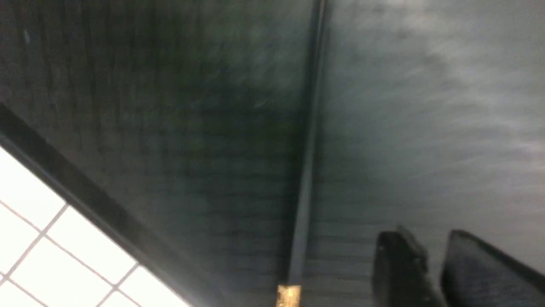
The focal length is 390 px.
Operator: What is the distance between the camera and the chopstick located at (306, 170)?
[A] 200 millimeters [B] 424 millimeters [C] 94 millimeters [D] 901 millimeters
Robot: A
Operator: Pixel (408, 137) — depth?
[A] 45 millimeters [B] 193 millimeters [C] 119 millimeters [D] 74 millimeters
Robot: B
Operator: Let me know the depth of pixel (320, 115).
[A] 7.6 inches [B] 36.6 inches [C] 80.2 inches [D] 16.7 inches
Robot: A
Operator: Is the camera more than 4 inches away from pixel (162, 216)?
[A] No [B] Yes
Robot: B
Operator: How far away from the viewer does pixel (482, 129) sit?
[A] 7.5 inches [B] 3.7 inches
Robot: A
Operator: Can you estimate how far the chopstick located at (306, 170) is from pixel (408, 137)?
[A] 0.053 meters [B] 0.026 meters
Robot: A
